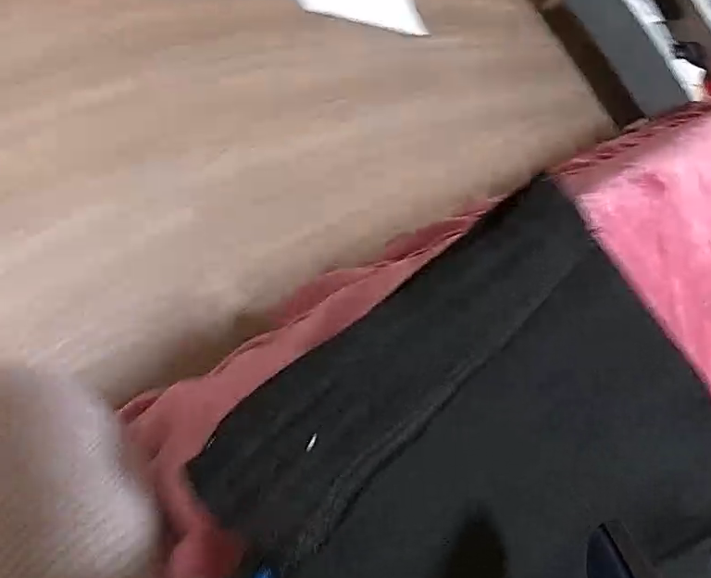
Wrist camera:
**Question:** What's the camera depth reading for point [471, 59]?
**Answer:** 1188 millimetres.

**Question:** What's the camera's distance to the pants at pixel [504, 435]?
**Answer:** 149 millimetres.

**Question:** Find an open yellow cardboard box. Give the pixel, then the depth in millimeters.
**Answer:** Can't see any open yellow cardboard box.

